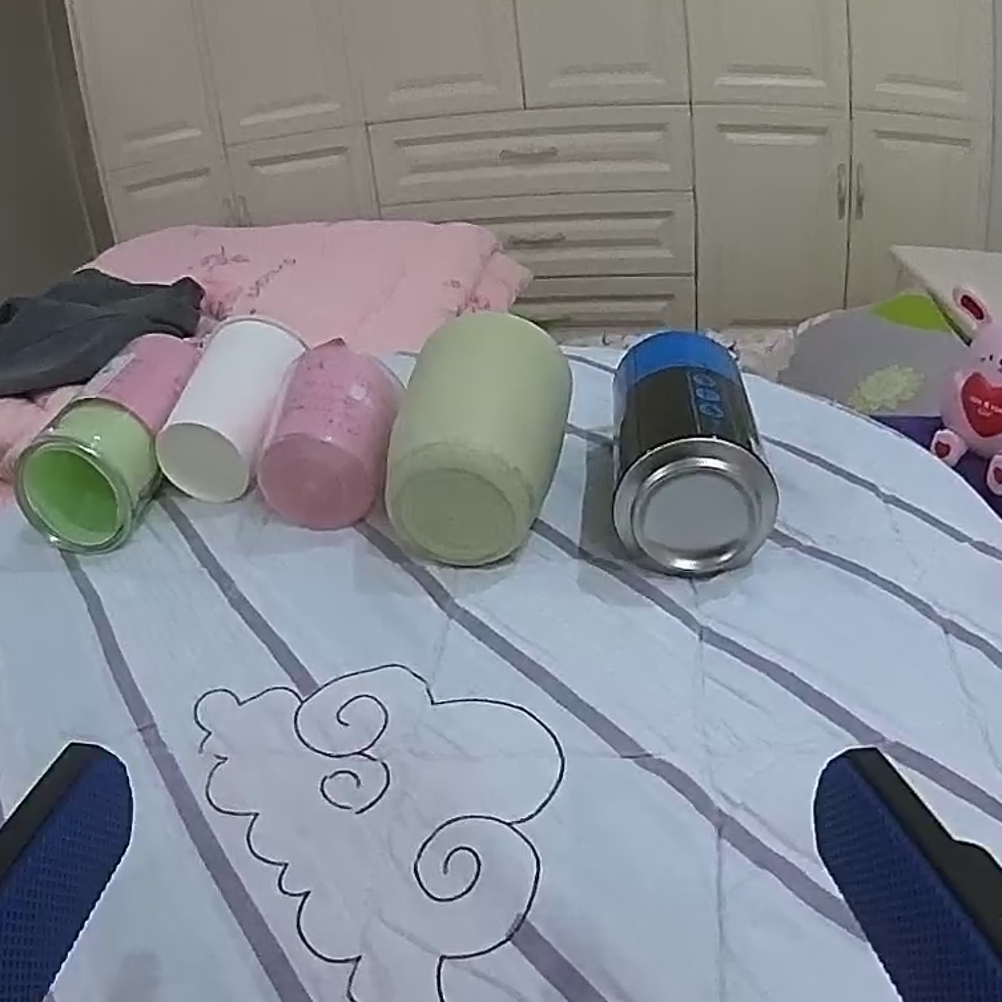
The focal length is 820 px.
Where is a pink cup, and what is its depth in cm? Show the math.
Pixel: (324, 459)
Opposite edges: (303, 526), (359, 354)
Size in the image = √((359 − 303)² + (526 − 354)²) = 181 px
True size ≈ 8.6 cm
Depth = focal length × true size / size in the image = 820 × 8.6 / 181 = 39.0 cm
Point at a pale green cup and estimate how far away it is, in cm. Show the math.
Pixel: (479, 430)
Opposite edges: (400, 414), (557, 465)
Size in the image = √((557 − 400)² + (465 − 414)²) = 165 px
True size ≈ 6.9 cm
Depth = focal length × true size / size in the image = 820 × 6.9 / 165 = 34.3 cm
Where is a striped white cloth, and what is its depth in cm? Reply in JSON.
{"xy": [471, 994], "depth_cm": 18.6}
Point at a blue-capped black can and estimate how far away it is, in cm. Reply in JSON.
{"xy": [693, 478], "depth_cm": 29.7}
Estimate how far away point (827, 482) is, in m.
0.36
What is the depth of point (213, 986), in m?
0.19
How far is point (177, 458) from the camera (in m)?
0.40
